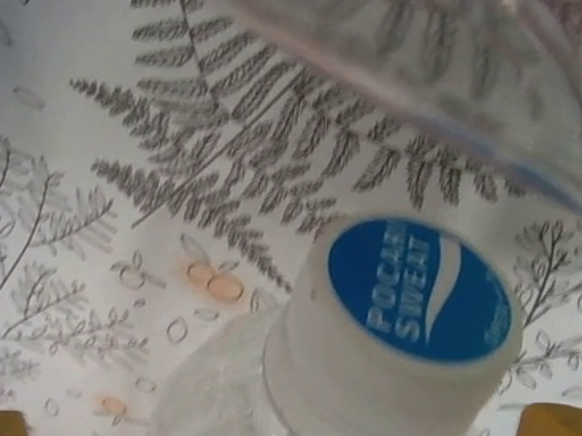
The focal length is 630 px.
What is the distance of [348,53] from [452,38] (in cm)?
1.5

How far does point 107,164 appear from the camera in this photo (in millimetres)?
126

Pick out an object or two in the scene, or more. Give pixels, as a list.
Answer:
- white cap [370, 365]

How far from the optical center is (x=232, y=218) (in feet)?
0.412

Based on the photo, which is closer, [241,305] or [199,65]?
[199,65]

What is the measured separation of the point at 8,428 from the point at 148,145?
0.186 ft

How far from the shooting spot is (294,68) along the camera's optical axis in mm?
100

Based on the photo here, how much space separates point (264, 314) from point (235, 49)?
0.062 metres

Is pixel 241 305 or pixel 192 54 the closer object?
pixel 192 54

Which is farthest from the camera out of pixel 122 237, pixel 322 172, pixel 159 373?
pixel 159 373

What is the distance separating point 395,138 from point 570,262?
0.125 feet

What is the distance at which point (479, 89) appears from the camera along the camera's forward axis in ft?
0.308

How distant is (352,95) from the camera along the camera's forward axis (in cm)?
10.0

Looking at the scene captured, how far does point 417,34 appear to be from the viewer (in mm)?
91

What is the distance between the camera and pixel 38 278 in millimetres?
159

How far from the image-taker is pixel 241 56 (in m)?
0.101

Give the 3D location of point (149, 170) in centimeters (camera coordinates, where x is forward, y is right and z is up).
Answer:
(12.3, -2.8, 0.9)

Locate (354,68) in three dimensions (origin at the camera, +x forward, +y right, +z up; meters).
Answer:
(0.097, 0.010, 0.023)
